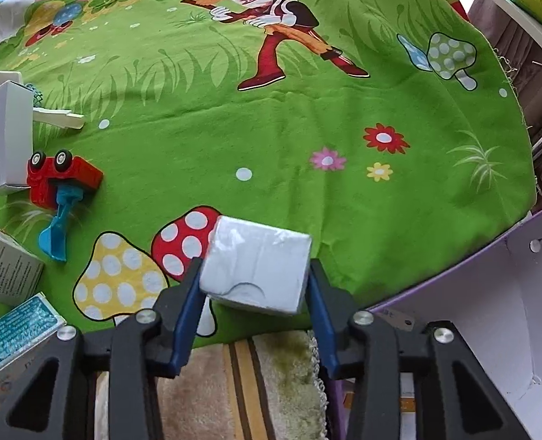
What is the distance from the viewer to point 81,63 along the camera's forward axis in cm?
21.4

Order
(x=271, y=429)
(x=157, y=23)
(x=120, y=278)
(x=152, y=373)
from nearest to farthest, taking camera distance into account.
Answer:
1. (x=152, y=373)
2. (x=271, y=429)
3. (x=120, y=278)
4. (x=157, y=23)

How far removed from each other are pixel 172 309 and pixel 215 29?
0.270 metres

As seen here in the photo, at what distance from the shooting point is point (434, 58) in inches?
8.16

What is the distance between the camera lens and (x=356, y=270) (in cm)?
14.5

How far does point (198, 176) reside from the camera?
168 millimetres

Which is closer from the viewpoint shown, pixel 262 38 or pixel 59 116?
pixel 59 116

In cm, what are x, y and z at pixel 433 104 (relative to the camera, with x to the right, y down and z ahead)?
(13.6, -9.1, 18.7)

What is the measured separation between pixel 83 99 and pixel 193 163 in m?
0.137

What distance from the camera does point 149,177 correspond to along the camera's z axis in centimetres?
16.7

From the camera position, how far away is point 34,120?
0.518ft

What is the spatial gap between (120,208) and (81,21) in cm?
34.7

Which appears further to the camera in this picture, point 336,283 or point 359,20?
point 359,20

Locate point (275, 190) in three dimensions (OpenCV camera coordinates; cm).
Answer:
(0.3, -1.8, 16.6)

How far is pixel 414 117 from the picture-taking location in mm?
194

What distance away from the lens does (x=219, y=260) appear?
0.107 meters

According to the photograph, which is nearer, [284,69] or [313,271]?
[313,271]

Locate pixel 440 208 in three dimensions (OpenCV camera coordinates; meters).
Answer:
(0.116, -0.005, 0.165)

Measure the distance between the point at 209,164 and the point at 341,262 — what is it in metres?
0.100

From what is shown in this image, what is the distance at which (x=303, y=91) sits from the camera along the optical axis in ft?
0.652

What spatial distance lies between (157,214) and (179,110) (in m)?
0.084

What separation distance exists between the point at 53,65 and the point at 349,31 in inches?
13.50

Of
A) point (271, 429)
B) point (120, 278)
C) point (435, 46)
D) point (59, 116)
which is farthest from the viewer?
point (435, 46)
